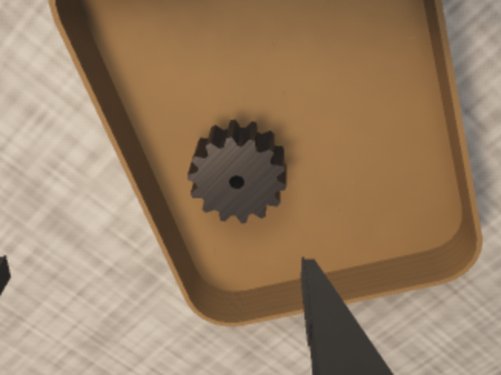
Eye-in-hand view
### The gripper must shift which way to line up with the tray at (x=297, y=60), left or right?
(A) left
(B) right
(B)

### The gripper must shift which way to line up with the spot at (x=312, y=192), left or right?
(A) right
(B) left
(A)

### The gripper must shift which way to line up with the gear, left or right?
(A) left
(B) right
(B)

### The gripper must shift which way to line up with the spot at (x=441, y=82), left or right?
(A) right
(B) left
(A)

### How far away along the pointing direction is the tray from the gripper fingertips?
(A) 5 inches
(B) 1 inch
(C) 3 inches
(A)

### pointing line of jaws within 1.4 inches of the spot at (x=191, y=123)
(A) Yes
(B) No
(A)

### Do the fingers need to come up or go down in the wrist cam's view to aim at the spot at (x=441, y=82)?
(A) down
(B) up
(B)

### Would the gripper still be short of the gear after advancing 9 inches in the direction it points?
(A) Yes
(B) No
(B)

